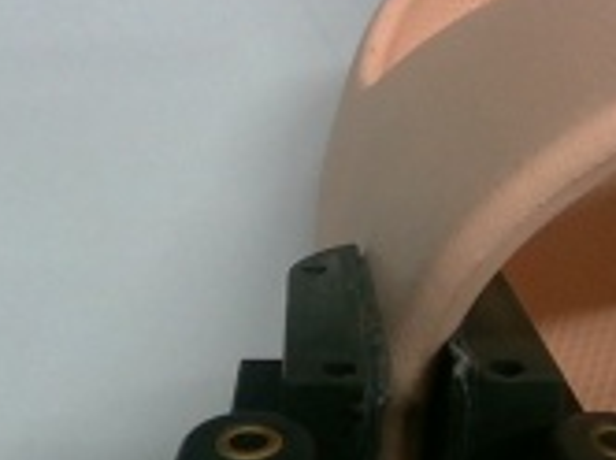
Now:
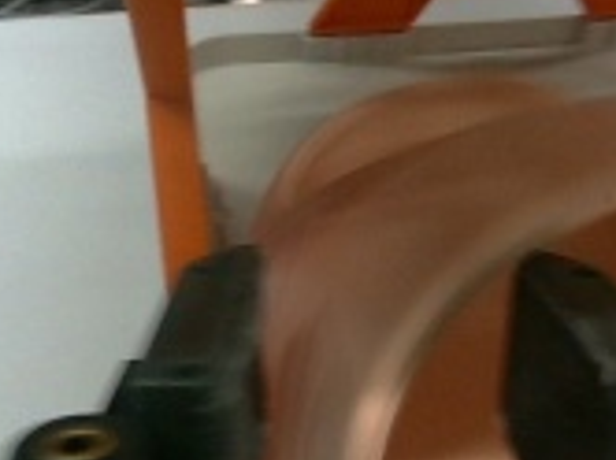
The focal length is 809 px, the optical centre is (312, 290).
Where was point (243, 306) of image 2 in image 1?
on the gripper
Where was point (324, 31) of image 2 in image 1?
out of view
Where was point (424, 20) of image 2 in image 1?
out of view
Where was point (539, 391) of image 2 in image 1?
on the gripper
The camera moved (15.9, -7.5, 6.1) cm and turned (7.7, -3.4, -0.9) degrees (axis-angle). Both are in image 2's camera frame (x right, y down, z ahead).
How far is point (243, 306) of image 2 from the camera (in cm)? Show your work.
Match in image 1: it moves with the camera, so can't triangulate
Depth by eye ≈ 9.1 cm
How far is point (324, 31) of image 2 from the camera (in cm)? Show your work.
Match in image 1: out of view, so can't triangulate
Depth by eye ≈ 29.7 cm
